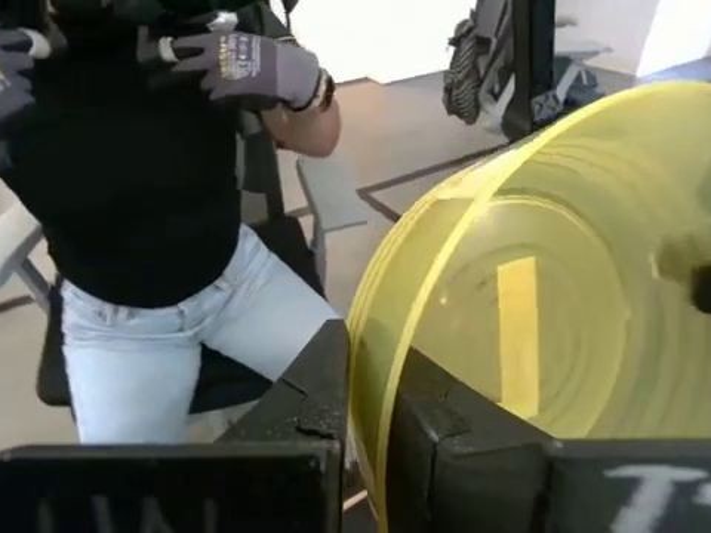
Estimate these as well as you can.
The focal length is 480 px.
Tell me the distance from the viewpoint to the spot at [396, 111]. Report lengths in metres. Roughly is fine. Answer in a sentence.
The spot at [396, 111] is at a depth of 3.71 m.

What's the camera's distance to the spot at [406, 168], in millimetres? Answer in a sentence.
The spot at [406, 168] sits 2880 mm from the camera.

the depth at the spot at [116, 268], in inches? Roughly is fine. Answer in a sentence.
The distance between the lens and the spot at [116, 268] is 25 in.

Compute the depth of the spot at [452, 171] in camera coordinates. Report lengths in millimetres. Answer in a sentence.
The distance between the lens and the spot at [452, 171] is 2841 mm.

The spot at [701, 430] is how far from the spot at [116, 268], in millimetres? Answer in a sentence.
The direct distance between the spot at [116, 268] and the spot at [701, 430] works out to 645 mm.

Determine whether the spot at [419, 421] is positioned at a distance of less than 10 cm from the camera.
Yes.

